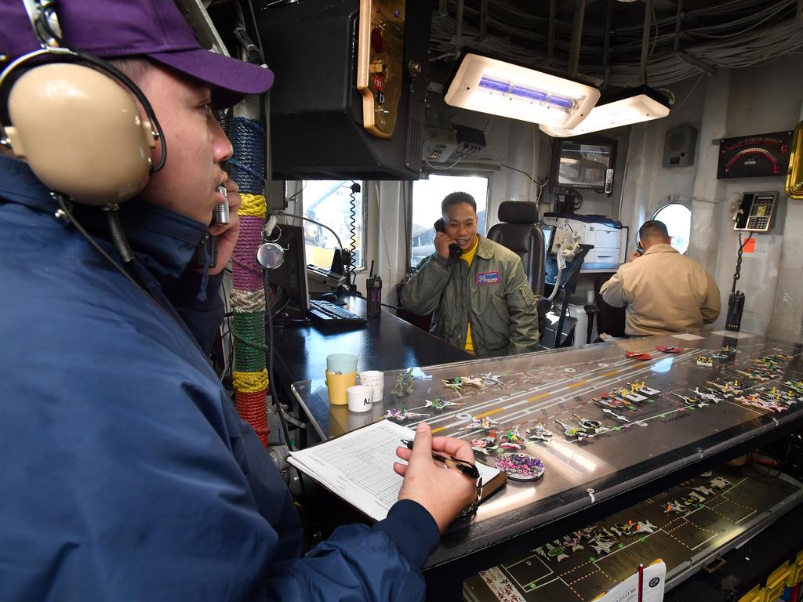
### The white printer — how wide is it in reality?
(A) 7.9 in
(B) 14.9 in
B

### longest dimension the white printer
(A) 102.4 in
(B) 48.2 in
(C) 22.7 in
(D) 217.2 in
C

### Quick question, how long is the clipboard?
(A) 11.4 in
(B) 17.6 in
A

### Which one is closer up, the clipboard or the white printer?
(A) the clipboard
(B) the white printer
A

